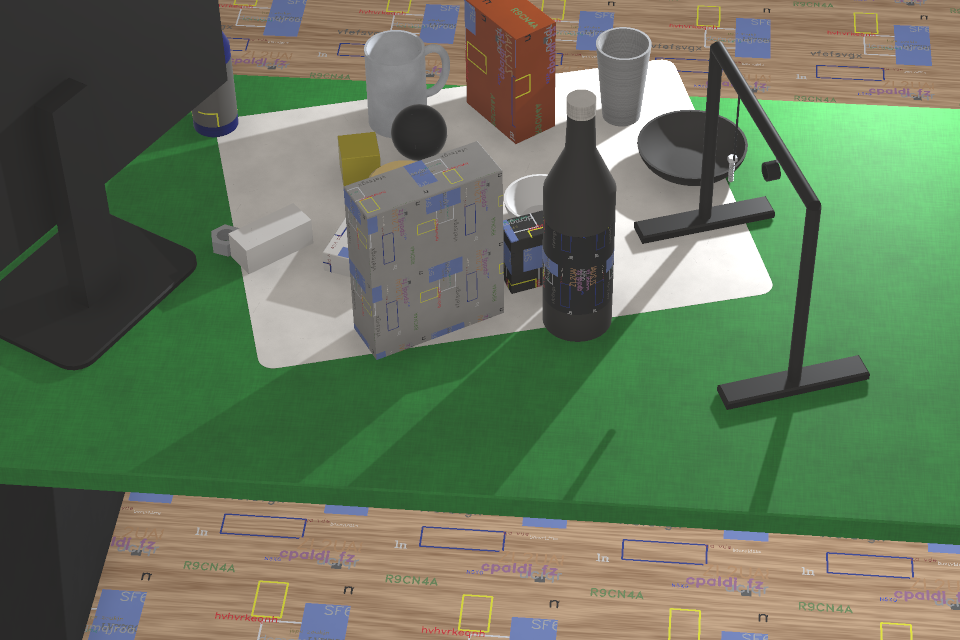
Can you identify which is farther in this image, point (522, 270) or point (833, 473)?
point (522, 270)

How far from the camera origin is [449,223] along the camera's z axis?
7.460 ft

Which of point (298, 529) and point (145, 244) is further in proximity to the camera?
point (298, 529)

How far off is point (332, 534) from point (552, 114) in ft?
2.755

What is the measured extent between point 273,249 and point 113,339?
8.35 inches

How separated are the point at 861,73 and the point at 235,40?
115.2cm

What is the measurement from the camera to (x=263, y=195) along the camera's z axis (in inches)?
100.57

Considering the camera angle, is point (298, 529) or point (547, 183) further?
point (298, 529)

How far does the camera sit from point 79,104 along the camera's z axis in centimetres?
225.2

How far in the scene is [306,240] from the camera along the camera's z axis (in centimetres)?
248.2

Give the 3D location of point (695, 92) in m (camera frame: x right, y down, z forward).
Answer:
(0.387, -0.408, 3.927)

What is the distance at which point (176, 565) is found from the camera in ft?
10.291

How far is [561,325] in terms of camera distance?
2.356 m

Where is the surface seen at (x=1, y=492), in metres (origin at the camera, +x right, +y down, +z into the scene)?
(-0.574, 0.207, 2.625)

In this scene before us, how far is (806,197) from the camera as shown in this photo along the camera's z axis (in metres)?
2.143

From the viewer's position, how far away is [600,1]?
4.136 metres

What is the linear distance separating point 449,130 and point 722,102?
336 millimetres

